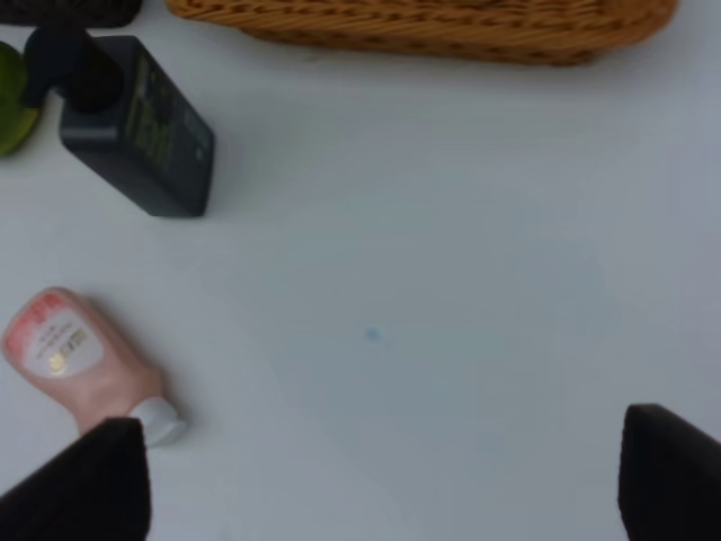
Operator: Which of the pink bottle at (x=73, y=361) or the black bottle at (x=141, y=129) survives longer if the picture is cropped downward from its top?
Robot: the pink bottle
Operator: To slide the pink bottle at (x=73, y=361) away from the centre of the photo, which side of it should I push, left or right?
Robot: right
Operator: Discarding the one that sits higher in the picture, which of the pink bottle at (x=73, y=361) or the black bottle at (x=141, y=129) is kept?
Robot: the pink bottle
